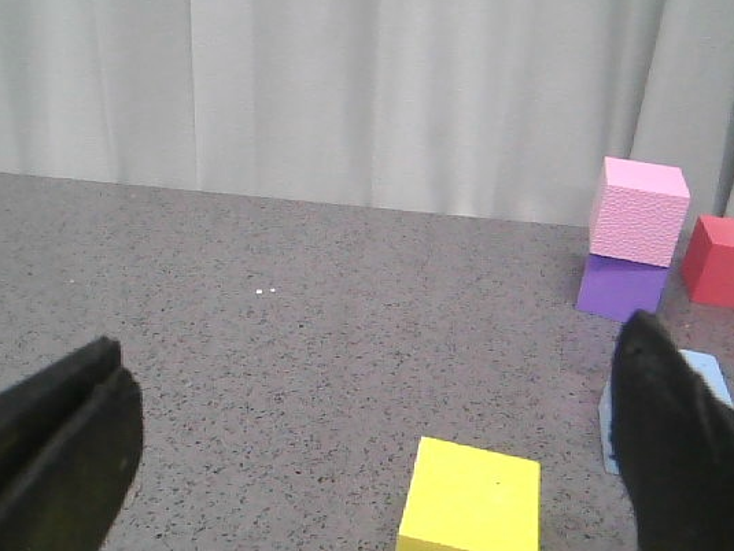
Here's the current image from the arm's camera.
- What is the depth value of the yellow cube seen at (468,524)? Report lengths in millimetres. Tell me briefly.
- It's about 300 mm away.
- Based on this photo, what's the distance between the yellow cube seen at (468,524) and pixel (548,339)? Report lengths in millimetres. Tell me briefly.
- It's about 255 mm.
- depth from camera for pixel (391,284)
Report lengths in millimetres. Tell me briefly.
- I'd say 582 mm.
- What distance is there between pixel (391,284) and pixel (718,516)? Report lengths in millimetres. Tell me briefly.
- The distance is about 508 mm.
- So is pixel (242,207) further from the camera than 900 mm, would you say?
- No
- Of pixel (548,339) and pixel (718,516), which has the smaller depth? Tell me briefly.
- Pixel (718,516) is the nearer one.
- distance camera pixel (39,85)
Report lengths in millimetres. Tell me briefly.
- It's about 681 mm away.
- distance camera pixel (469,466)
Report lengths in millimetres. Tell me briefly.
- It's 328 mm away.
